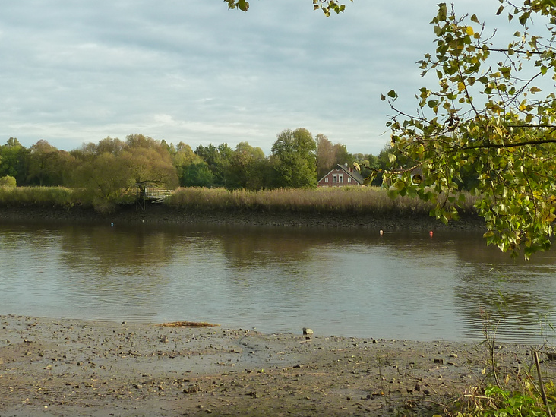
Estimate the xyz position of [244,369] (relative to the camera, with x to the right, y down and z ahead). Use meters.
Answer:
(-0.53, 2.42, 10.94)

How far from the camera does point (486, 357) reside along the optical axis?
39.1ft

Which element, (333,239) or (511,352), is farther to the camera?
(333,239)

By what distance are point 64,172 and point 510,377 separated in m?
62.4

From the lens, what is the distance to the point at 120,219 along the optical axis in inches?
2403

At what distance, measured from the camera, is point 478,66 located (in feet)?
19.4

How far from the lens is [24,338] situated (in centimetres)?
1290

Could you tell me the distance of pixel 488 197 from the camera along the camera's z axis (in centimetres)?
653

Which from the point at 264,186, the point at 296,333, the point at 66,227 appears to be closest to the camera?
the point at 296,333

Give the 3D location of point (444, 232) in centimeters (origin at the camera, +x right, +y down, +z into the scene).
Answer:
(1090, 145, 4822)

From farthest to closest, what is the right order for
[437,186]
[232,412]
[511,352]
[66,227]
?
[66,227] > [511,352] > [232,412] > [437,186]

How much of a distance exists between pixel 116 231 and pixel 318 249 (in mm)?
18686

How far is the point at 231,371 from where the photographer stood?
10752mm

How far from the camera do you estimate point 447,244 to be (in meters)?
39.8

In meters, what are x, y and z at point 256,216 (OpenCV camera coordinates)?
(-1.84, 0.62, 57.70)

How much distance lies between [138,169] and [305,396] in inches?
2156

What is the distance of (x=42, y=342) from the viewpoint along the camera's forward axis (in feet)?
41.3

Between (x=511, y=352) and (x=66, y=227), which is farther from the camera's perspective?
(x=66, y=227)

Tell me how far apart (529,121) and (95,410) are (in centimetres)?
565

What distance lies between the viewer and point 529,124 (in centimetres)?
592

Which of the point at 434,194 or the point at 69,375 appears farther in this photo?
the point at 69,375

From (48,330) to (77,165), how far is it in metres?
53.2

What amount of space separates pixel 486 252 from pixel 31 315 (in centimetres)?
2409
